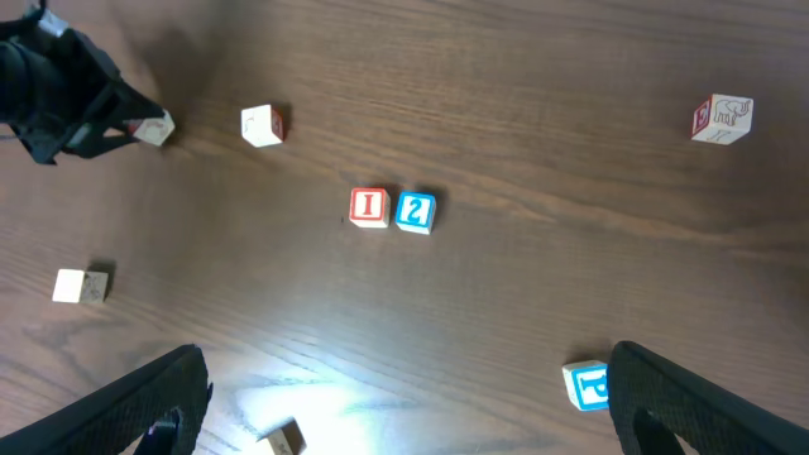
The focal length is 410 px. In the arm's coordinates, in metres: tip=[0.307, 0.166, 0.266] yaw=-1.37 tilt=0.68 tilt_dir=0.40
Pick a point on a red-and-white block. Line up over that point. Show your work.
Red-and-white block: pixel (721, 119)
Where the gripper would land: (452, 339)
Gap right in the picture ≈ 0.226 m
Gap up in the picture ≈ 0.178 m
Picture right, in the arm's axes = (cos(yaw), sin(yaw)) = (cos(-1.37), sin(-1.37)) = (0.199, -0.980)
Picture up, in the arm's axes = (-sin(yaw), cos(yaw)) = (0.980, 0.199)
Move = gap right · picture right + gap up · picture up = 0.226 · (0.199, -0.980) + 0.178 · (0.980, 0.199) = (0.219, -0.186) m
Goal = tip + move = (0.307, 0.166) + (0.219, -0.186) = (0.526, -0.020) m
Distance to move = √(0.219² + (-0.186)²) = 0.287 m
Lined up already (within 0.02 m)? 0.287 ≥ 0.02, so no
